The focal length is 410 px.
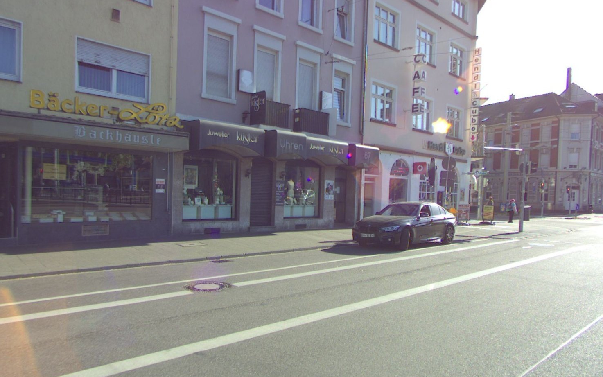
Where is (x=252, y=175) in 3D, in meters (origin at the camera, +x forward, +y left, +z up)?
(15.63, 1.91, 0.48)

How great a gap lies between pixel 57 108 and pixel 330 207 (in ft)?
39.4

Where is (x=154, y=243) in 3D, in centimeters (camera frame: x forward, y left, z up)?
(1102, 412, -149)

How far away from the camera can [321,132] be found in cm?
1711

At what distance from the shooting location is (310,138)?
15814mm

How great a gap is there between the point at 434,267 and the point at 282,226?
8022mm

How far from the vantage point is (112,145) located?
37.9ft

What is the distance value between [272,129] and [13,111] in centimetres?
793

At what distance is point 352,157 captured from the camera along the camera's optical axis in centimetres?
1802

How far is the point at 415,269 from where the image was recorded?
9.00 m

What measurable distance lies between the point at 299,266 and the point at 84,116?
7.34 meters

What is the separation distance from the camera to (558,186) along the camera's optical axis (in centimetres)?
5096

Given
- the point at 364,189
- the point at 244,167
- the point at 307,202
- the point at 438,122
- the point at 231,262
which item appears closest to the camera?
the point at 231,262

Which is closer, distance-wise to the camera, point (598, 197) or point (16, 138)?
point (16, 138)

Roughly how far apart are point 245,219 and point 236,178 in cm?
150

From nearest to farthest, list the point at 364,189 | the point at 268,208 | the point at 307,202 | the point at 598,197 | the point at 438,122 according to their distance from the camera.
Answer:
the point at 268,208
the point at 307,202
the point at 364,189
the point at 438,122
the point at 598,197

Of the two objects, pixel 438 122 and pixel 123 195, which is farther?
pixel 438 122

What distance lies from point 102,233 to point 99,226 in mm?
211

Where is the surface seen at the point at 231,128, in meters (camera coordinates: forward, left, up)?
(13.14, 2.30, 1.87)

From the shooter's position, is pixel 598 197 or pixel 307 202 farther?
pixel 598 197

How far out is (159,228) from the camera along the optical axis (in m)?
12.7

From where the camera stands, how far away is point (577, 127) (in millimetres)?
50517

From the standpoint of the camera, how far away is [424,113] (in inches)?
955
